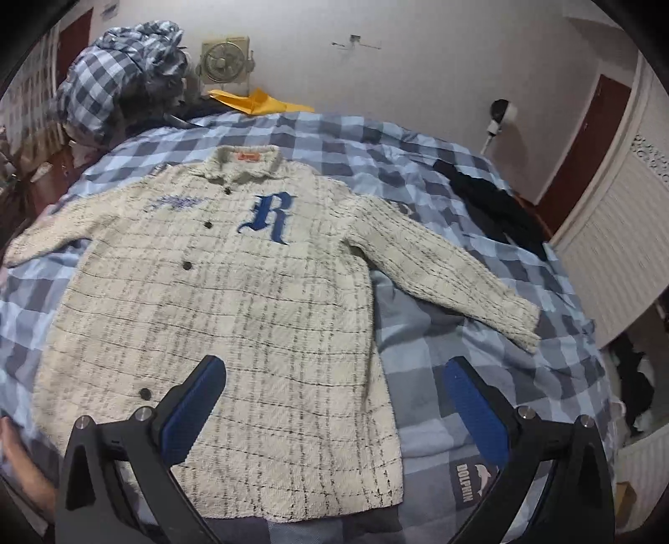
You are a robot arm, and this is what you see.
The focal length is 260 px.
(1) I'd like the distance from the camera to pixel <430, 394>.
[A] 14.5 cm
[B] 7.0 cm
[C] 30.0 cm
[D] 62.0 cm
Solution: [C]
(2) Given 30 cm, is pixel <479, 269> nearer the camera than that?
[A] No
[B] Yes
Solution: [A]
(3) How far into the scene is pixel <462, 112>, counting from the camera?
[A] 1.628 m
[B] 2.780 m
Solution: [A]
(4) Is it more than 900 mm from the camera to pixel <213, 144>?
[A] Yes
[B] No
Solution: [B]
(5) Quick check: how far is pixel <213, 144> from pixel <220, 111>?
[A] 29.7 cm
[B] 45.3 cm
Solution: [A]
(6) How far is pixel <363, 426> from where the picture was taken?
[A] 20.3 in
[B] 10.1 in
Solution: [B]
